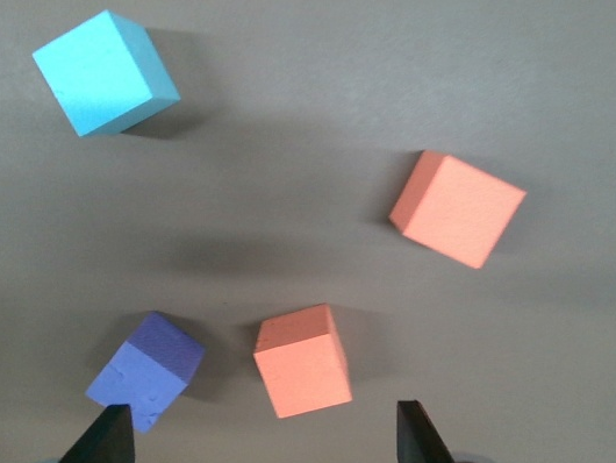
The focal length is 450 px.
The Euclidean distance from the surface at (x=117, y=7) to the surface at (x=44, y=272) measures 22.8 centimetres.
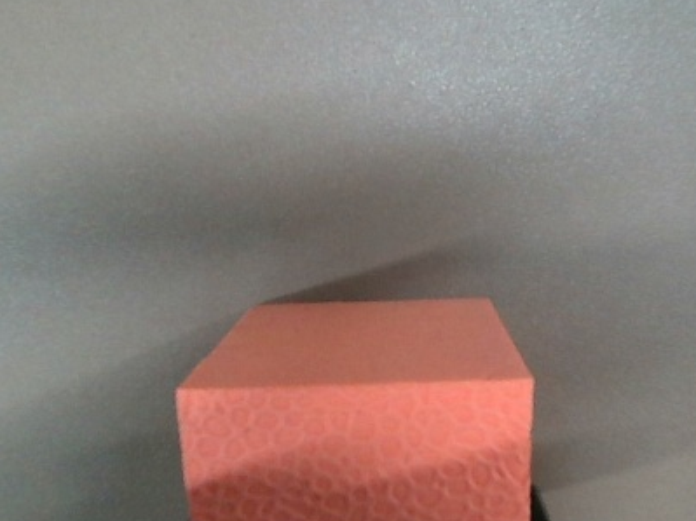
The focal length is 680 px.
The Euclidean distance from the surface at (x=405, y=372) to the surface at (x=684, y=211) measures 9.2 centimetres.
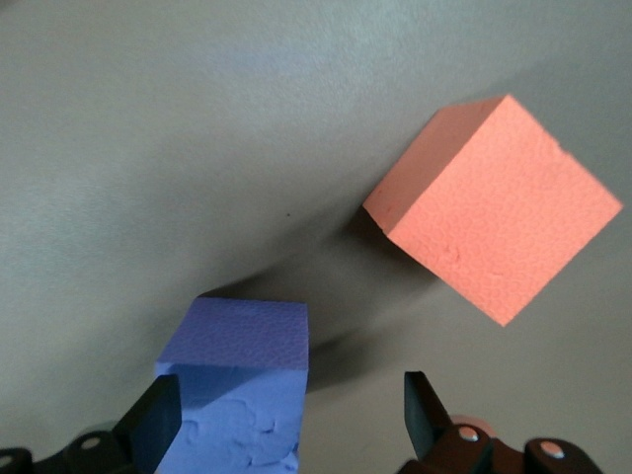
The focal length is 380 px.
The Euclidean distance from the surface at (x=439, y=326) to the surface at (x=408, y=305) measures 2.3 centimetres.
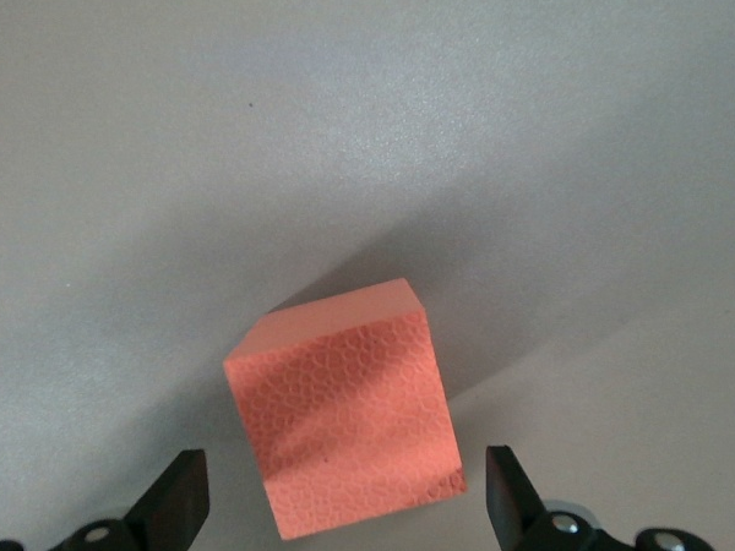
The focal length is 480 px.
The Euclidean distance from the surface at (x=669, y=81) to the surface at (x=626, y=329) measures 10.1 centimetres.
